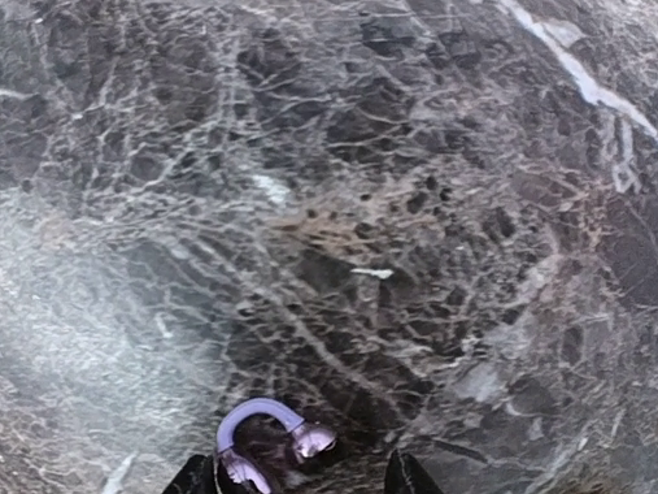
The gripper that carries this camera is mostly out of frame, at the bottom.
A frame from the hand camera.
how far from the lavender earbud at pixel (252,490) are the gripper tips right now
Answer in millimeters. ~12 millimeters
